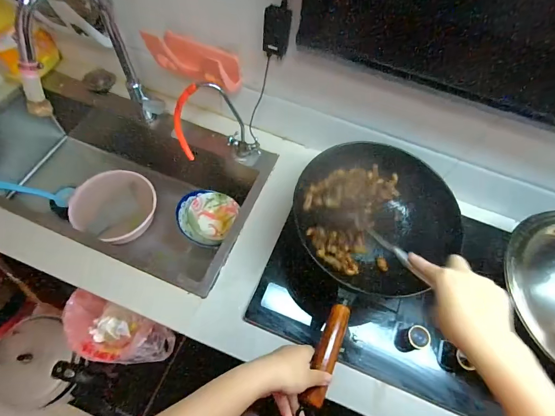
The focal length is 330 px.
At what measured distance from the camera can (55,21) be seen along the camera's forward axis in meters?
0.910

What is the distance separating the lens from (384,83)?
80.9cm

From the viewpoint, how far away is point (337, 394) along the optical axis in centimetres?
65.3

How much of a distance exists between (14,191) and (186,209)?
52.7 cm

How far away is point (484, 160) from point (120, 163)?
1215 mm

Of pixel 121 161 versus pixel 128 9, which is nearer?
pixel 128 9

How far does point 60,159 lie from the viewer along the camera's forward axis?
3.696 ft

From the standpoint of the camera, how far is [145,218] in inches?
38.81

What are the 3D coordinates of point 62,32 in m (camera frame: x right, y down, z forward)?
(-0.619, -0.506, 0.950)

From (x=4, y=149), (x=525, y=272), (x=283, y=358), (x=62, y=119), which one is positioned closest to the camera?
(x=283, y=358)

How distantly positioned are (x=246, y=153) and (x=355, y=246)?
39.1 cm

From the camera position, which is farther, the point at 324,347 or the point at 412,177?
the point at 412,177

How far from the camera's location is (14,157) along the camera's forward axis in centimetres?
101.2

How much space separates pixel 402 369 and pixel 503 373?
366mm

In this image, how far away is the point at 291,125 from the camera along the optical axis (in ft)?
2.982

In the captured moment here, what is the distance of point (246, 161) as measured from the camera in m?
0.900

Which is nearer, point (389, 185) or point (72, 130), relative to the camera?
point (389, 185)

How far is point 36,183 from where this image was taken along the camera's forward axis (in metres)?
1.050

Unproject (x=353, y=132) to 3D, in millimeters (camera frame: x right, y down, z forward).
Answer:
(210, -207, 909)

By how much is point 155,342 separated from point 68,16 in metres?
0.786

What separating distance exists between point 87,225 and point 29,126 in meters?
0.418

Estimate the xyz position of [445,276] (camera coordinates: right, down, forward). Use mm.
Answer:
(199, 81, 393)

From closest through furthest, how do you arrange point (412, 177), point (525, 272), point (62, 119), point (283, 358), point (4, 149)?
point (283, 358), point (525, 272), point (412, 177), point (4, 149), point (62, 119)
